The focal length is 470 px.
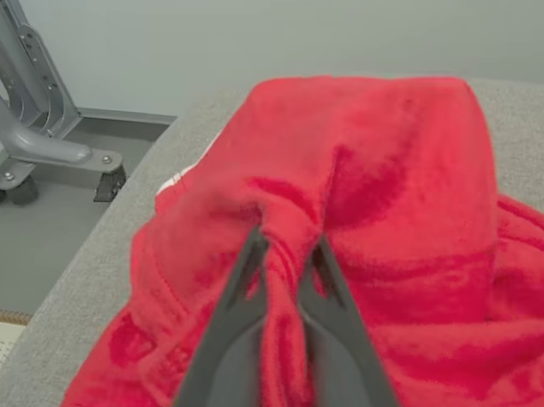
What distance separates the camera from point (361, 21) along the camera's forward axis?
0.61 m

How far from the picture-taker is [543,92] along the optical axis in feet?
1.05

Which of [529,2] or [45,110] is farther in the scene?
[45,110]

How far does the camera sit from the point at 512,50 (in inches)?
22.85

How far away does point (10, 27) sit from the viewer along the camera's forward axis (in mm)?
737

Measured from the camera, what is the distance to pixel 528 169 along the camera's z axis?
25.9cm

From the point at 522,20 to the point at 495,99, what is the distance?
1.033ft

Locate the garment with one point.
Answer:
(404,286)

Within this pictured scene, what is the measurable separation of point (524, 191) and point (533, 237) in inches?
4.37

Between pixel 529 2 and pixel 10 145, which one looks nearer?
pixel 529 2

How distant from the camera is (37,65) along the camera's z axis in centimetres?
80.0

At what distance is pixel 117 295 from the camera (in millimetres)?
251

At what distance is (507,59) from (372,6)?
18.2 cm

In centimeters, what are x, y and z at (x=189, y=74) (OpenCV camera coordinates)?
(-13.0, -20.5, 74.4)

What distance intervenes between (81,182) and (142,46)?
0.923 feet

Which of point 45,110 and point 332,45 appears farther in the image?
point 45,110

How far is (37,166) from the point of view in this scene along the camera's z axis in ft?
2.71

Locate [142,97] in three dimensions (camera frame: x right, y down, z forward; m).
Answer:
(-0.223, -0.184, 0.809)
